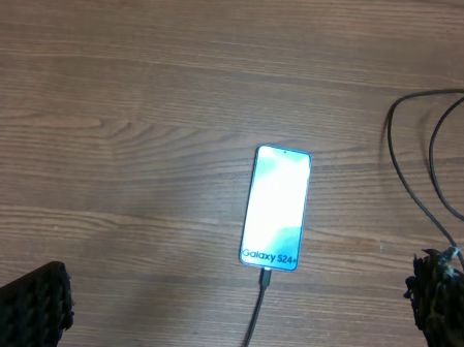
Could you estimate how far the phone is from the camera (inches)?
Estimated at 17.4 inches.
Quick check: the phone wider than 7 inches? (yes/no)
no
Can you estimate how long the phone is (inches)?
Estimated 6.2 inches.
